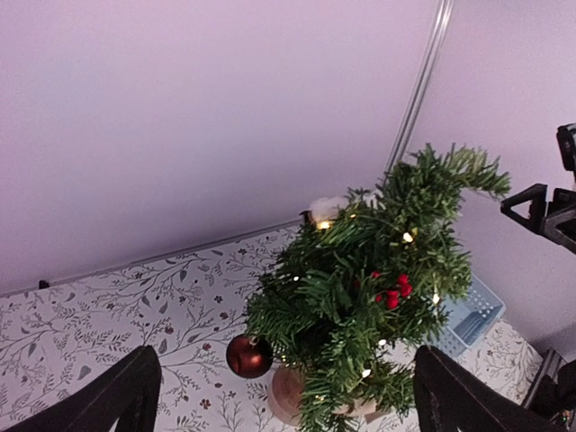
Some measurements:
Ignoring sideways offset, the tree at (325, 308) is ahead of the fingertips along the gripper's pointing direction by 0.108 metres.
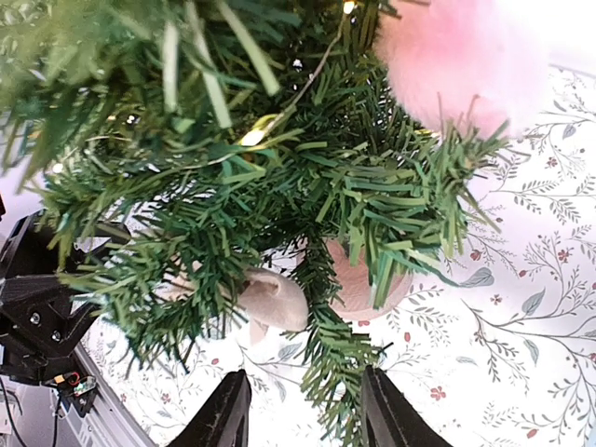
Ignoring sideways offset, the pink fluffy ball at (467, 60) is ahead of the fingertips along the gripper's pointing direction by 0.016 metres.
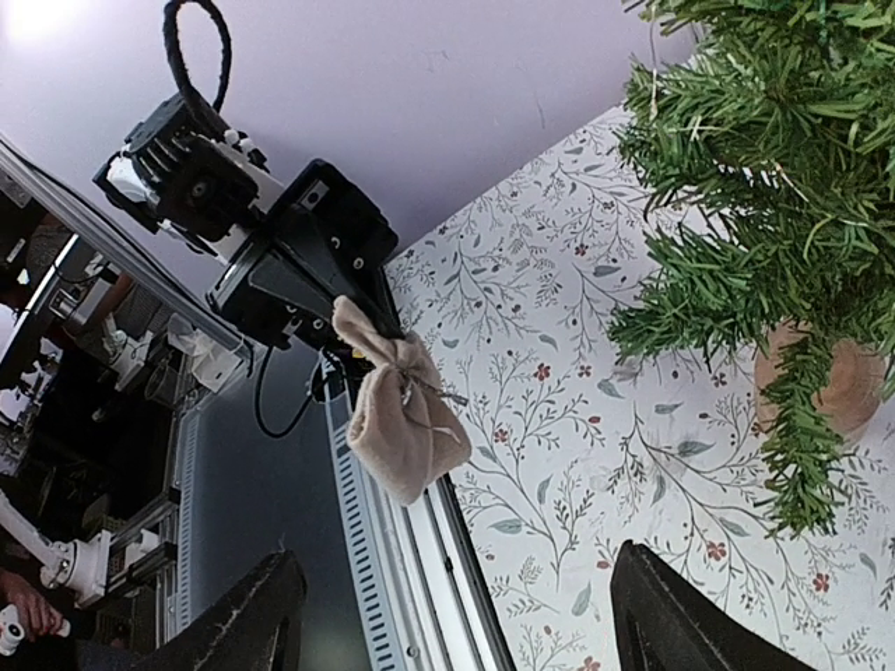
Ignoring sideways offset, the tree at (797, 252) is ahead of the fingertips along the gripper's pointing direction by 0.097 metres.
